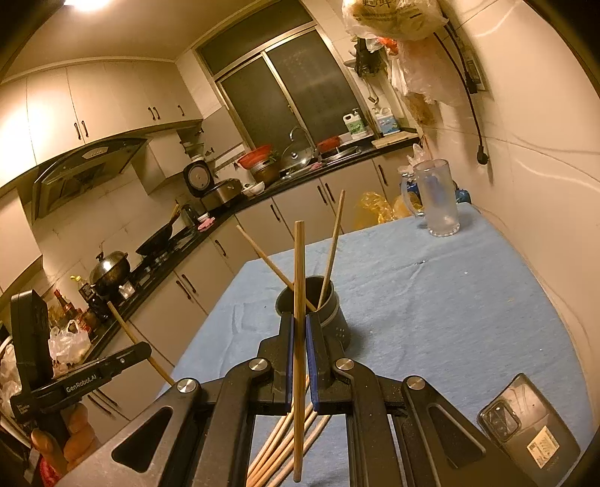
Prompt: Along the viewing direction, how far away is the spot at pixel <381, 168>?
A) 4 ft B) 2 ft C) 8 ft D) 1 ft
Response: A)

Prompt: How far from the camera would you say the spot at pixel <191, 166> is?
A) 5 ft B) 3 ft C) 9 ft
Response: A)

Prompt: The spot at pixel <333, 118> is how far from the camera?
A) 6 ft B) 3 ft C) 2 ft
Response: A)

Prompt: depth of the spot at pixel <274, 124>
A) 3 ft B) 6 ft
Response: B)

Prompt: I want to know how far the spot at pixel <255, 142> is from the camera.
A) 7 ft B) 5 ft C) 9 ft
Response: A)

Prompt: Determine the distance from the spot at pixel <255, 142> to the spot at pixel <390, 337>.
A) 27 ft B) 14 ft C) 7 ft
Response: C)

